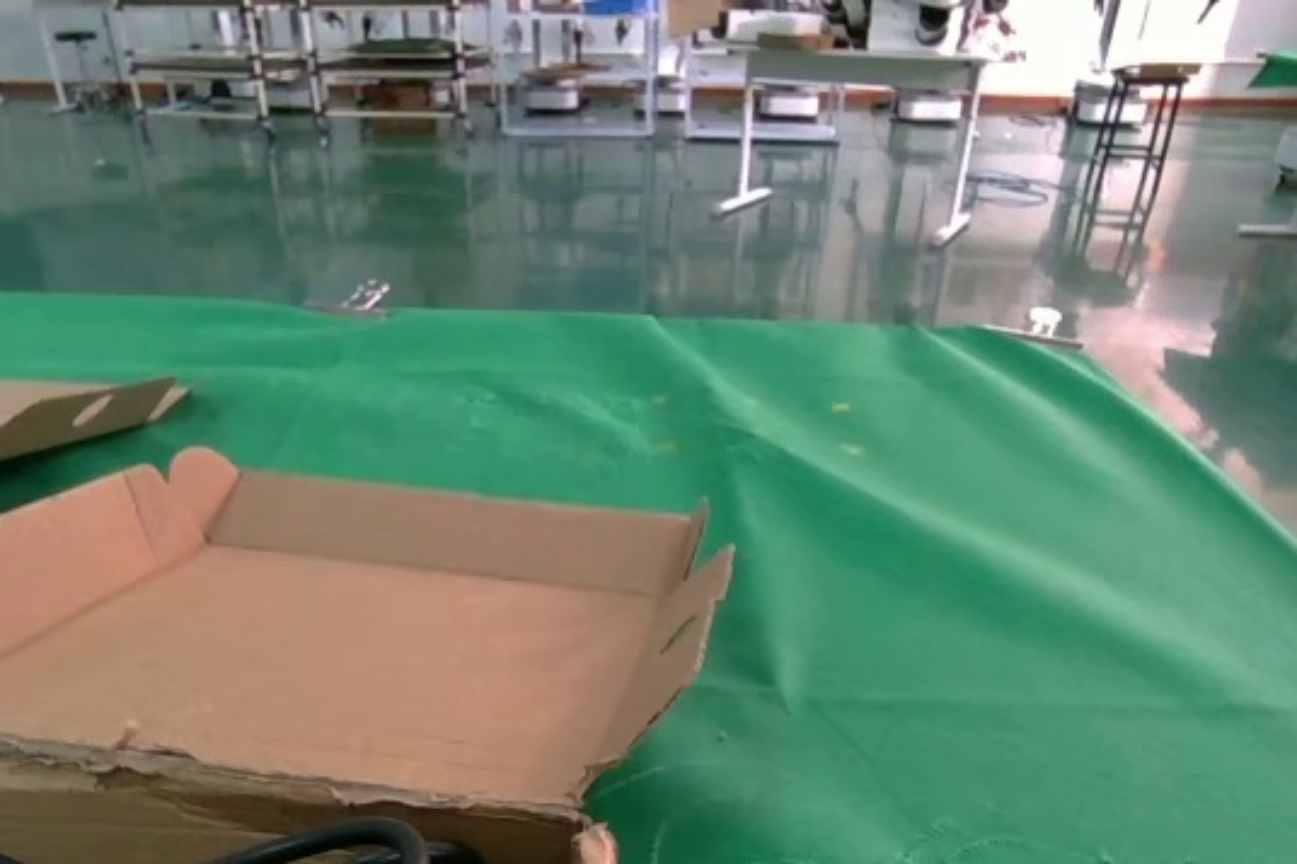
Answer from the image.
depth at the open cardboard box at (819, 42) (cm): 278.0
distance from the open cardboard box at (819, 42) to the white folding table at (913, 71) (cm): 29.2
